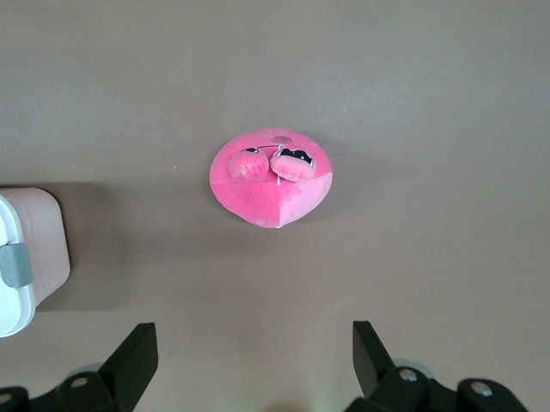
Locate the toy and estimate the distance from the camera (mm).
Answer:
(x=272, y=179), 432 millimetres
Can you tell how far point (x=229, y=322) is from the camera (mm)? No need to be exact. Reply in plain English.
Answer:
The camera depth at point (x=229, y=322) is 655 millimetres.
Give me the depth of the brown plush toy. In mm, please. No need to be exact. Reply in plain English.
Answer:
I don't see a brown plush toy.
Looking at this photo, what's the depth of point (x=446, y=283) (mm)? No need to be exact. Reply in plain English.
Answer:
Point (x=446, y=283) sits 620 millimetres from the camera.
